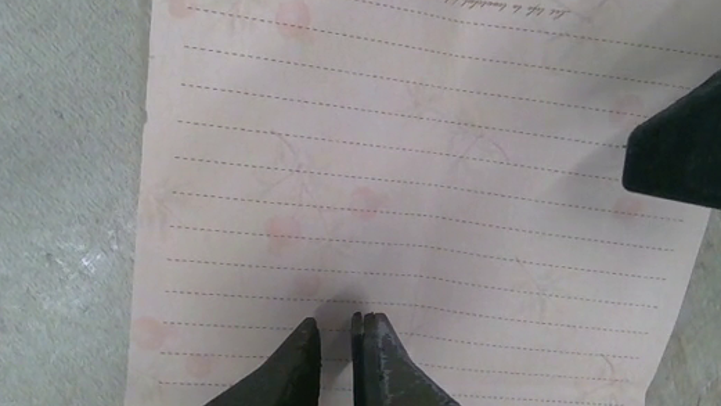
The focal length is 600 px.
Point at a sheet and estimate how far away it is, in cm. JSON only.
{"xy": [403, 87], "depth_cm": 14.5}
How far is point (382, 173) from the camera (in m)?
0.148
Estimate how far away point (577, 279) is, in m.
0.167
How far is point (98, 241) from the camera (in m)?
0.136
